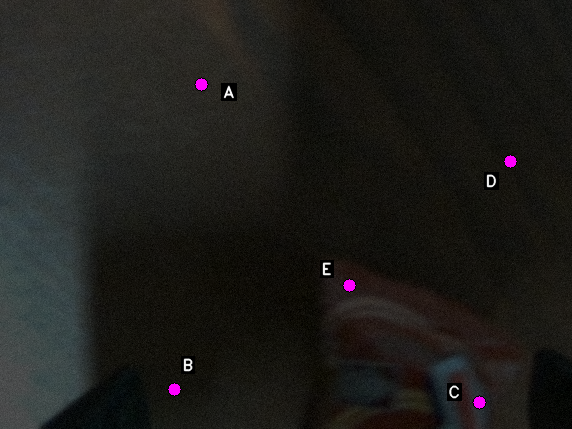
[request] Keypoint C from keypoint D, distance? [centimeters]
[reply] 5.9 cm.
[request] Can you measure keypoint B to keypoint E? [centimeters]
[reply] 4.2 cm.
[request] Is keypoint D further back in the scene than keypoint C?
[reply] Yes.
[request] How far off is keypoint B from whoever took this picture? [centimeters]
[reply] 11.9 cm.
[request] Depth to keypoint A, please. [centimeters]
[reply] 11.4 cm.
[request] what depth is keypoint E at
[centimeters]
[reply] 11.7 cm.
